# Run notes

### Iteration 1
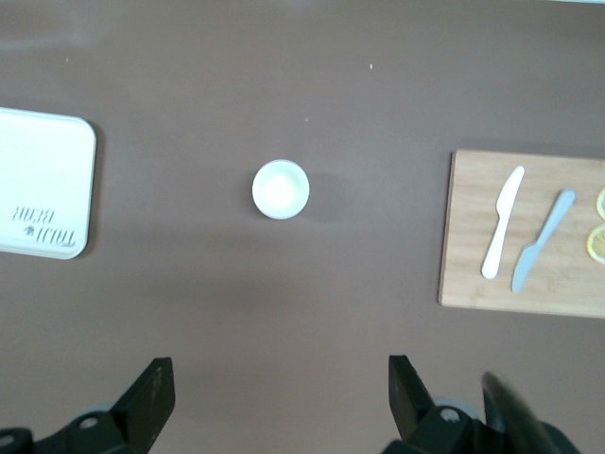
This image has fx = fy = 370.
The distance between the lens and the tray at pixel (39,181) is 57.3 centimetres.
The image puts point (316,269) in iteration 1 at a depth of 57.6 centimetres.

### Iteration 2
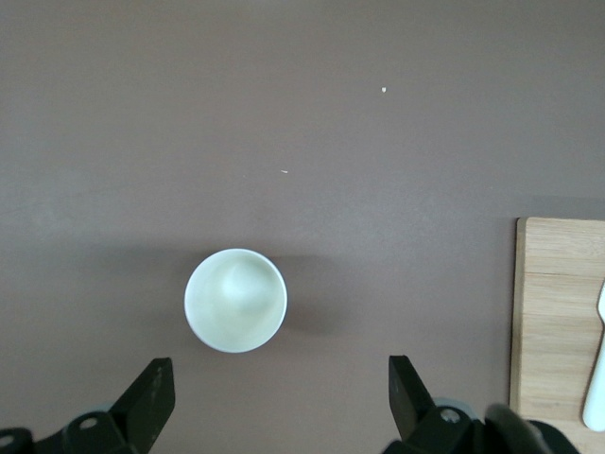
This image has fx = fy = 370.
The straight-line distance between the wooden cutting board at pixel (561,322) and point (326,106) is 29.9 centimetres.
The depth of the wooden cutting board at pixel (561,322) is 33.4 centimetres.
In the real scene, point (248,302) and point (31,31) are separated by 34.3 centimetres, point to point.
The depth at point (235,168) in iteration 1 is 57.0 centimetres.
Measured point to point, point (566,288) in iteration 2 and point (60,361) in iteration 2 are 48.3 centimetres apart.
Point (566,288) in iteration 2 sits 33.5 centimetres from the camera.
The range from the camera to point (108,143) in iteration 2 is 35.7 centimetres.
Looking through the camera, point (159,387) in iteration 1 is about 13.4 centimetres away.
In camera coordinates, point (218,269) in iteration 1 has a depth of 57.9 centimetres.
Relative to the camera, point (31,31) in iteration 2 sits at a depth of 36.1 centimetres.
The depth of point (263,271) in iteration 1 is 57.8 centimetres.
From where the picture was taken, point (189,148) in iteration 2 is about 35.7 centimetres away.
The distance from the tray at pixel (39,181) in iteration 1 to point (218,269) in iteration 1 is 31.6 centimetres.
